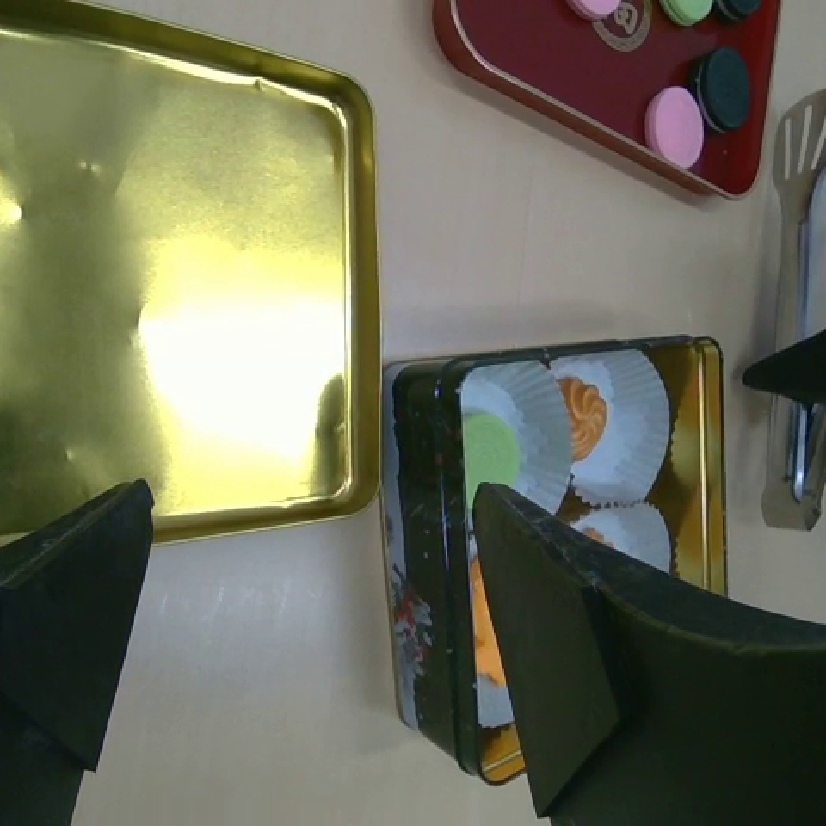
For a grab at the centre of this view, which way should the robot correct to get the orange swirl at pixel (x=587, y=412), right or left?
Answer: right
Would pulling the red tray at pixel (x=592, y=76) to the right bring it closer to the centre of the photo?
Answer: no
